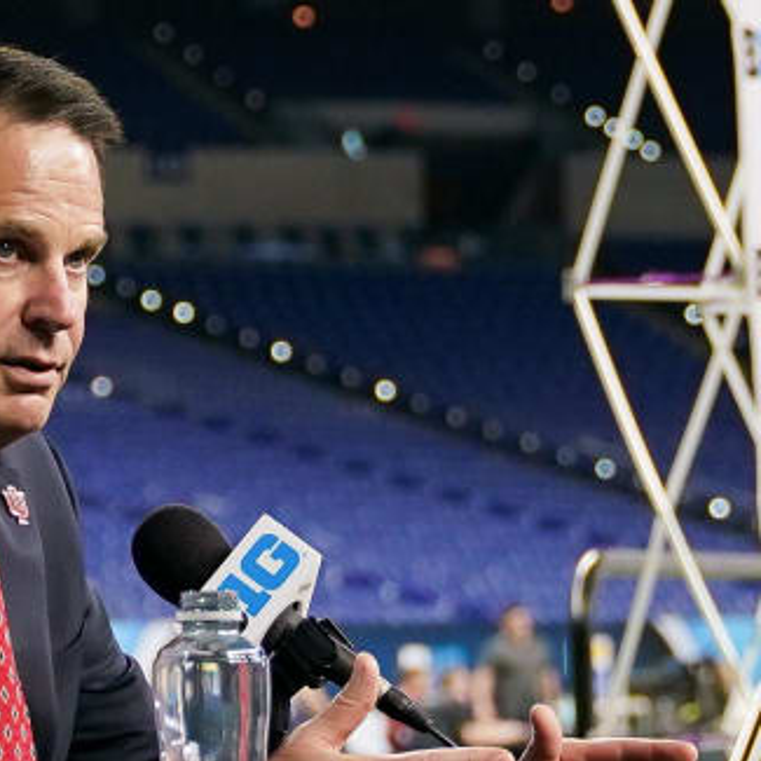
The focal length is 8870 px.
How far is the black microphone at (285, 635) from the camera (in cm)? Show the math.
Edges: (137, 526), (455, 745)
Actual span parallel to the image plane ≈ 22.4 cm
Span in the image = √((455 − 137)² + (745 − 526)²) = 386 px
Depth = focal length × actual span / span in the image = 8870 × 22.4 / 386 = 514.7 cm
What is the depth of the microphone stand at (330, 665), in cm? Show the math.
Edges: (271, 739), (452, 739)
Actual span parallel to the image plane ≈ 10.4 cm
Span in the image = 452 − 271 = 181 px
Depth = focal length × actual span / span in the image = 8870 × 10.4 / 181 = 509.7 cm
